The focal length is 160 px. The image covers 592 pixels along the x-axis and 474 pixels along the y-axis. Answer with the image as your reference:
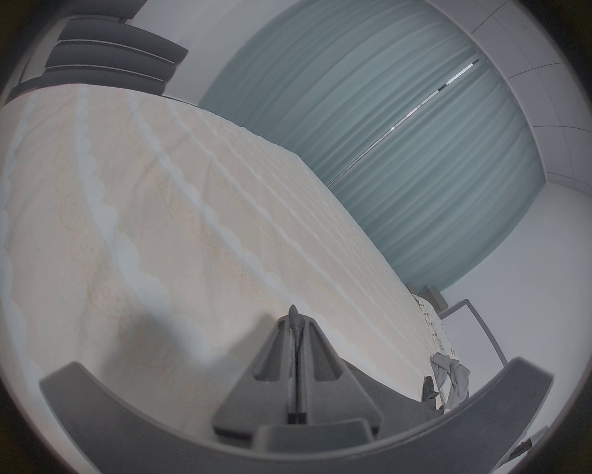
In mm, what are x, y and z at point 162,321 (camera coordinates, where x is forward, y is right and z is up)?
(58, -64, -41)

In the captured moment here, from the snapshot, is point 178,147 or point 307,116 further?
point 307,116

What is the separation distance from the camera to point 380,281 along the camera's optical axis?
0.47 metres

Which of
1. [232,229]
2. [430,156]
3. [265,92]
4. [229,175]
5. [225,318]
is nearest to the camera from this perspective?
[225,318]

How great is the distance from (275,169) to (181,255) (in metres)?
0.34

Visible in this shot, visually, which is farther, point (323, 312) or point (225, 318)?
point (323, 312)

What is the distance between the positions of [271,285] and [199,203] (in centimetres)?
9.5

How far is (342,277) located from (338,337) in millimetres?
116

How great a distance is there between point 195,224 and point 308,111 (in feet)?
4.73

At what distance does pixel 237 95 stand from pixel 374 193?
159.0 centimetres

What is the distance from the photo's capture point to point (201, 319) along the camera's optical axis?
2.91 inches

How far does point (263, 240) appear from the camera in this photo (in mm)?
161

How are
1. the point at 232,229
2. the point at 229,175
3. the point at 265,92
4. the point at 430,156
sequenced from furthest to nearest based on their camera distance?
the point at 265,92 → the point at 430,156 → the point at 229,175 → the point at 232,229

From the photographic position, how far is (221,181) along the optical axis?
171 millimetres

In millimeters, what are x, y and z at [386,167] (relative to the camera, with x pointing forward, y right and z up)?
(1116, 730, 553)

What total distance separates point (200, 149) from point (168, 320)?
0.680ft

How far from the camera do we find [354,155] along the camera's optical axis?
1.15 meters

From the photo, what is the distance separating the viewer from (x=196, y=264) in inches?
3.65

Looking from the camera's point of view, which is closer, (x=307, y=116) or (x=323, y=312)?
(x=323, y=312)

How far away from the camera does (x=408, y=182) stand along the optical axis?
110.6cm

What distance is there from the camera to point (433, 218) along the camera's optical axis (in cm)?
114.2

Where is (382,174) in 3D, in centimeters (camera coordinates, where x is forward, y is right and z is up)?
(114.4, 69.9, 49.9)

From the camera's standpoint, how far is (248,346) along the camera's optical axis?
8.2 centimetres
